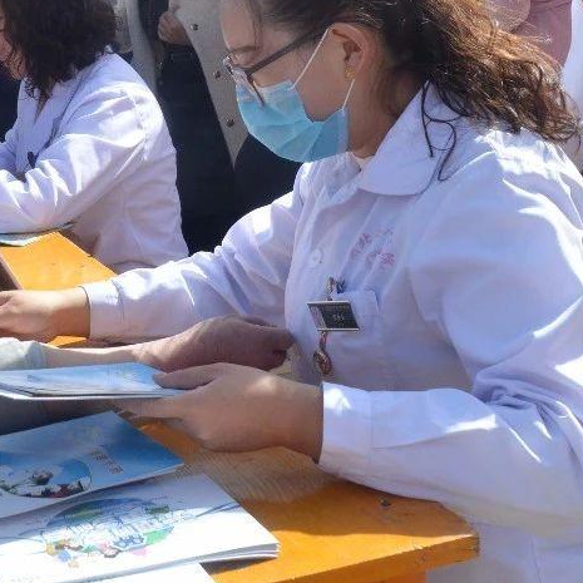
**Question:** What distance separates the brochure with earth illustration at pixel [120, 534] from the camera?
**Answer:** about 1.21 meters

**Question:** If I'm looking through this camera, how far away is the black-framed eyeglasses at pixel [257, 65]?
**Answer:** about 1.53 meters

**Question:** Camera distance of the blue surgical mask at pixel [295, 120]?
**Answer:** about 1.52 meters

**Question:** Taking point [444, 137] as the reference, how far behind it is point [18, 9] in depth?
**Answer:** about 1.07 meters

**Question:** Tell me the distance from the viewpoint to point [424, 38].
**Answer:** about 1.48 meters

**Question:** how about point [562, 266], is it farther than 0.9 meters from the camera
**Answer:** yes

